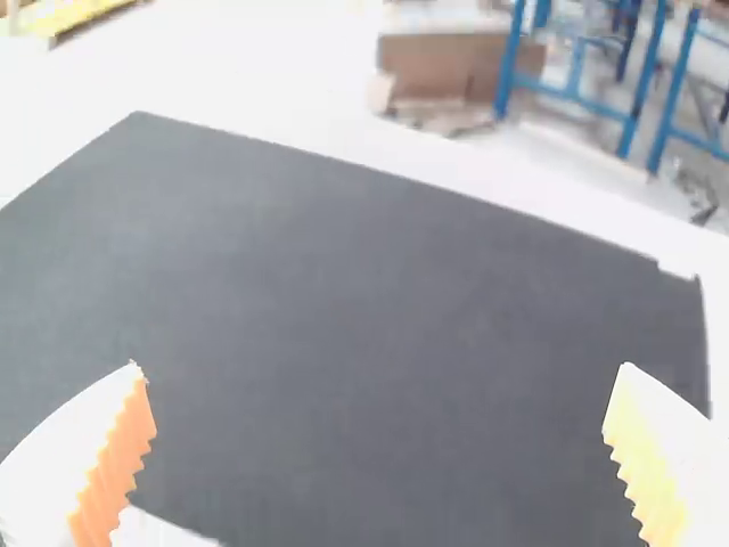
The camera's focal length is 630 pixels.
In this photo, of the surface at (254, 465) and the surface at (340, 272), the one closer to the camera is the surface at (254, 465).
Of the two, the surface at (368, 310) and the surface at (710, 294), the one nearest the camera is the surface at (368, 310).
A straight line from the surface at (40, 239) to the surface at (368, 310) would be 17.4 inches long.
